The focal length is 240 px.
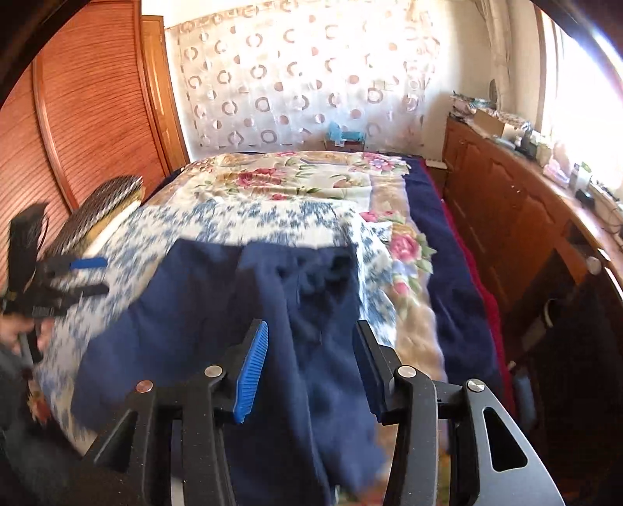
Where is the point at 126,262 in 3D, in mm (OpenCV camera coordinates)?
(-311, -8, 327)

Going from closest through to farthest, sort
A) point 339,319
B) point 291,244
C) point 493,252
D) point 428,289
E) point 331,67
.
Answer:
point 339,319 < point 291,244 < point 428,289 < point 493,252 < point 331,67

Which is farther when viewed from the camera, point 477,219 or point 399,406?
point 477,219

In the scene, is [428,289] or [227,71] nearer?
[428,289]

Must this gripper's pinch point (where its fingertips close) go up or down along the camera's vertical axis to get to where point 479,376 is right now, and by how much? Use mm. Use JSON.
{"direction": "down", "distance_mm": 192}

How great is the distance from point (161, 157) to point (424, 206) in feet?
4.645

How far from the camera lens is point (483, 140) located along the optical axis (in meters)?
1.085

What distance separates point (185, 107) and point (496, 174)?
252.9cm

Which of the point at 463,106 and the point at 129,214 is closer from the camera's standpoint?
the point at 129,214

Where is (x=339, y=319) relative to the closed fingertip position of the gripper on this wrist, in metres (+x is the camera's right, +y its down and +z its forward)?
(0.027, 0.013, 0.099)

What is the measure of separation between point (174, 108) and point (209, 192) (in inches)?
59.41

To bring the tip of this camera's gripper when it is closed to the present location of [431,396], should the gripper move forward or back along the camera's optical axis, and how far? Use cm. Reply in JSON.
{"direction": "back", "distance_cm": 7.1}

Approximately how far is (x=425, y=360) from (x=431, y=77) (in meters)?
2.019

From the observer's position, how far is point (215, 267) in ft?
0.921

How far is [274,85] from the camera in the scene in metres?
1.549

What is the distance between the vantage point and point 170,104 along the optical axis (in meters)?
1.598

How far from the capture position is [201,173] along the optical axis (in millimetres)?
1212

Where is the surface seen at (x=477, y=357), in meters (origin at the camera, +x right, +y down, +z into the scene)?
(0.362, 0.196, 0.411)

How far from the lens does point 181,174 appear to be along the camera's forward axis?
4.108 ft

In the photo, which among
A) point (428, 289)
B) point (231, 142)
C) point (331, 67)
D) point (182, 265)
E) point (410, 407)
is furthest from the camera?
point (231, 142)

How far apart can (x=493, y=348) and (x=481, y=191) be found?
48.76 inches

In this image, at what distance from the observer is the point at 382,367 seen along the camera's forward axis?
77 mm

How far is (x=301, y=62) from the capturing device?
1391 millimetres

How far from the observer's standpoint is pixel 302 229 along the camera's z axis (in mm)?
361

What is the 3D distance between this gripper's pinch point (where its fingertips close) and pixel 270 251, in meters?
0.176

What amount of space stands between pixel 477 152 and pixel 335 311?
163.0 centimetres

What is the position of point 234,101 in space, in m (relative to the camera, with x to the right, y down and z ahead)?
(-0.648, -1.417, 1.663)
